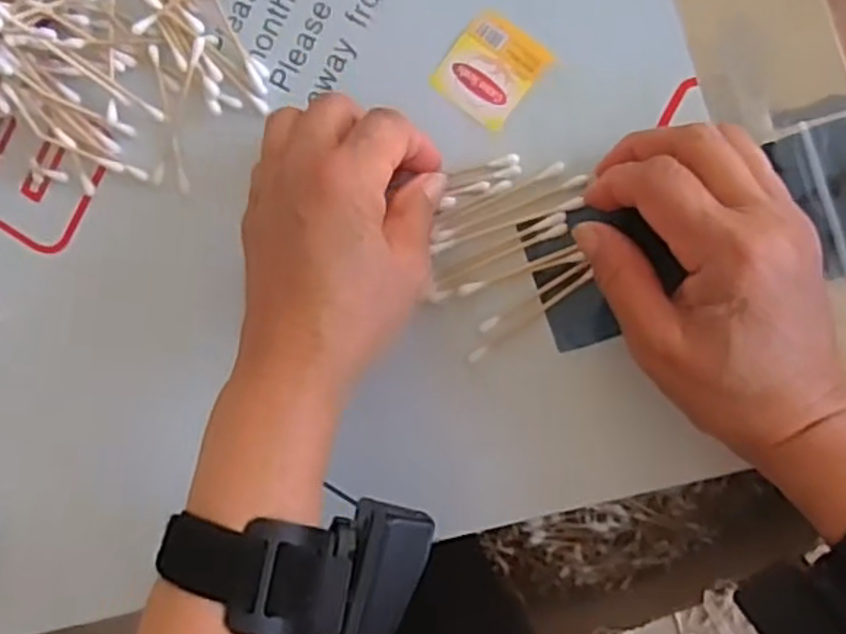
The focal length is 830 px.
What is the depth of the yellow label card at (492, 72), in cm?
36.9
